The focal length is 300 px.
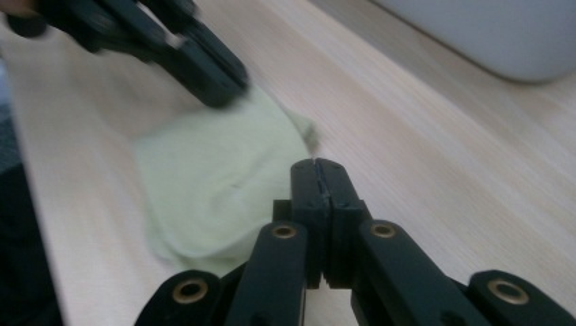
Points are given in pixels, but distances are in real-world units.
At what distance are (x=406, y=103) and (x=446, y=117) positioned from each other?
0.073 feet

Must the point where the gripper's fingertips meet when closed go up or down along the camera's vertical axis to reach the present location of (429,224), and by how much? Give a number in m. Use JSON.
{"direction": "down", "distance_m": 0.022}

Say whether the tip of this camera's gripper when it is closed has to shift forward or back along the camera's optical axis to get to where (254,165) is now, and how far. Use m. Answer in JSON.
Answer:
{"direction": "forward", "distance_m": 0.030}

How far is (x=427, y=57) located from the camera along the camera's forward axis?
7.34 inches

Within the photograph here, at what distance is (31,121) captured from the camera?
0.194 meters

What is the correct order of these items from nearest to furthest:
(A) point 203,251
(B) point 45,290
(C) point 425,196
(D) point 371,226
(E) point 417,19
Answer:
(D) point 371,226
(A) point 203,251
(C) point 425,196
(E) point 417,19
(B) point 45,290

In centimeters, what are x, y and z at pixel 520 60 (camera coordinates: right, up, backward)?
(12.2, 5.4, -15.3)

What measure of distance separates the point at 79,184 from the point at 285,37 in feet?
0.526

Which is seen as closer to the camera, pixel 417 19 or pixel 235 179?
pixel 235 179

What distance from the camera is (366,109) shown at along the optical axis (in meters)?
0.172

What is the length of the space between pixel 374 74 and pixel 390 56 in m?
0.019

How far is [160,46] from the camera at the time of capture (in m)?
0.141

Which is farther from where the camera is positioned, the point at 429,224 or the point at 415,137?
the point at 415,137

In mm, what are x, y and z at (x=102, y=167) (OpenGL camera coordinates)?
(-107, -3, -171)

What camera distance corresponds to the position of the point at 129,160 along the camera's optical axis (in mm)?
171

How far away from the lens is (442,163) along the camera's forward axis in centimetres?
15.1

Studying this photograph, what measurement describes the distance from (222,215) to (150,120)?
93mm

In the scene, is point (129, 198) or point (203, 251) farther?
point (129, 198)

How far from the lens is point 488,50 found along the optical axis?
163 millimetres

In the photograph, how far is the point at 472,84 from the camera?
0.568 feet

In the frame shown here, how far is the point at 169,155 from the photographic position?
160 mm

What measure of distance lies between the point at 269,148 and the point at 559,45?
14.5cm

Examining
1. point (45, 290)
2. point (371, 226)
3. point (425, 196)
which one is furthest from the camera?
point (45, 290)

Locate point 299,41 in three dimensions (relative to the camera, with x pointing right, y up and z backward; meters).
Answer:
(0.008, 0.085, -0.205)

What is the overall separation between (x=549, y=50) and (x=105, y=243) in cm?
23.9

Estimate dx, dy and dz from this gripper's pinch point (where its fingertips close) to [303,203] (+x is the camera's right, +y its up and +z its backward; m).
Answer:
(-0.005, -0.003, 0.040)

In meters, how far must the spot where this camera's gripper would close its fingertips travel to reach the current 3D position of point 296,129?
0.048
